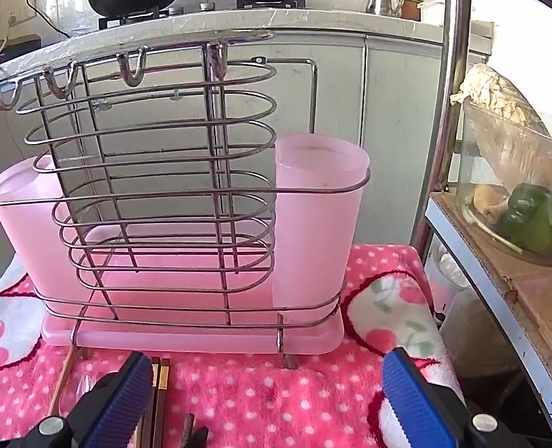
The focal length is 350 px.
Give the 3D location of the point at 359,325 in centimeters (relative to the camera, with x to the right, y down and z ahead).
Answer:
(7.7, 9.1, 30.2)

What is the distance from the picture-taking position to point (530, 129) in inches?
12.99

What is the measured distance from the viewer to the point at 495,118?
0.34 meters

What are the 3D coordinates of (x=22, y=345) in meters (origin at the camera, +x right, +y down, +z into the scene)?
(-0.257, 0.115, 0.269)

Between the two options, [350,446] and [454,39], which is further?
[454,39]

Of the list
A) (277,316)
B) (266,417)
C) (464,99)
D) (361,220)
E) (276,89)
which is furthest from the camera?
(361,220)

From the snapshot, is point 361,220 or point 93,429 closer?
point 93,429

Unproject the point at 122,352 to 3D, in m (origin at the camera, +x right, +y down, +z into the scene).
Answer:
(-0.137, 0.112, 0.275)

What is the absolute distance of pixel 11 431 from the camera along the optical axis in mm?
187

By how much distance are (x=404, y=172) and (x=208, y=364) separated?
884mm

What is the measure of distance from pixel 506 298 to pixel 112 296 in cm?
38.2

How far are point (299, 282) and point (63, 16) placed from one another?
1.57 m

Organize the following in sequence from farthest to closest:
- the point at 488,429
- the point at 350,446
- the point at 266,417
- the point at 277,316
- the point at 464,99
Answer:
the point at 464,99
the point at 277,316
the point at 266,417
the point at 350,446
the point at 488,429

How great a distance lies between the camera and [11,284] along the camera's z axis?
0.34 m

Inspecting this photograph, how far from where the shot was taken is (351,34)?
2.545 ft

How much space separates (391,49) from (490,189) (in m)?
0.57

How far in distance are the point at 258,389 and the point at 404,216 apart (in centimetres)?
93.7

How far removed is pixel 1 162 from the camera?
2.824ft

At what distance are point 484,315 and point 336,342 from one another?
1.132 ft

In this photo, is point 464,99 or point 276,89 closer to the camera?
point 464,99

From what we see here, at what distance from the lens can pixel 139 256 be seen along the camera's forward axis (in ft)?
1.06

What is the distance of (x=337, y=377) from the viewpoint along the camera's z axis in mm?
257

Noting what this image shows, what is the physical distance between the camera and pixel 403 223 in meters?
1.08
